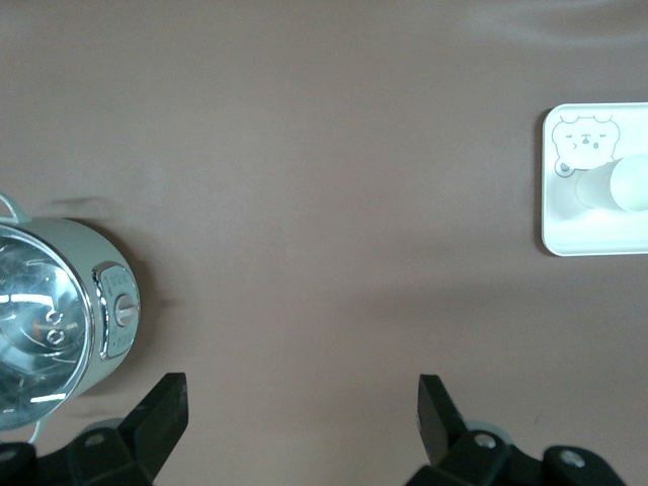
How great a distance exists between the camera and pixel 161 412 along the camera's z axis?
0.420 ft

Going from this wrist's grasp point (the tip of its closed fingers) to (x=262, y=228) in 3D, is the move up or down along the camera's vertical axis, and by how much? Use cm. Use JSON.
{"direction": "up", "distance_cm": 9.0}

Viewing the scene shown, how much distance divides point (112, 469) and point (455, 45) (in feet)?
2.080

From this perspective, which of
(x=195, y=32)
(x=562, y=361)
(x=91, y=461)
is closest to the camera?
(x=91, y=461)

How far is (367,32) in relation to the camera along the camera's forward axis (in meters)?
0.562

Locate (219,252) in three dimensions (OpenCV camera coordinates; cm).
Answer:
(-15.9, 0.8, 57.7)

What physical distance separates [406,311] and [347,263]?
0.374ft

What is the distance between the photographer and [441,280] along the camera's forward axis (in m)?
0.587

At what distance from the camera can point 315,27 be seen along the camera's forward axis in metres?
0.560

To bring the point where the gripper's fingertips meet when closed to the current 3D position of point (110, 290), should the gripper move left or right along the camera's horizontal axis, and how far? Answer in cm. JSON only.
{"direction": "left", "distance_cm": 25.3}

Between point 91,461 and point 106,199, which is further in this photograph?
point 106,199

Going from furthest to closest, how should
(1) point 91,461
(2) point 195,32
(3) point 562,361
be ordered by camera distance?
1. (3) point 562,361
2. (2) point 195,32
3. (1) point 91,461

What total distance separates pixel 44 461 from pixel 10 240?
0.484 metres

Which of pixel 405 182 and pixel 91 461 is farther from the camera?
pixel 405 182

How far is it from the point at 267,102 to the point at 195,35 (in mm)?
139

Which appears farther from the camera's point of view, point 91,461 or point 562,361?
point 562,361

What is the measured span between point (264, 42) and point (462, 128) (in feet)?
1.023

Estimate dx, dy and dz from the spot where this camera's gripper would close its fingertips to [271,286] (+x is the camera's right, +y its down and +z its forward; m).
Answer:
(-0.072, -0.005, 0.417)

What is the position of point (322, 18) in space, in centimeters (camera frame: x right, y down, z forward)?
(-0.7, -32.8, 55.9)

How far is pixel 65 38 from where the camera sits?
0.552 meters

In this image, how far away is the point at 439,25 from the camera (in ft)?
1.849

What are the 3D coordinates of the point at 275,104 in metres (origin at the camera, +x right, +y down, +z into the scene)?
(-0.074, -0.206, 0.565)

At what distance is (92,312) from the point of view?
446 millimetres

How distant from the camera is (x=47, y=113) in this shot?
558 mm

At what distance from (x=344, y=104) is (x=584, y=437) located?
0.631 m

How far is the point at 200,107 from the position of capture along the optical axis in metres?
0.563

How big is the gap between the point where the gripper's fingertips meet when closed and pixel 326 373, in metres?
0.446
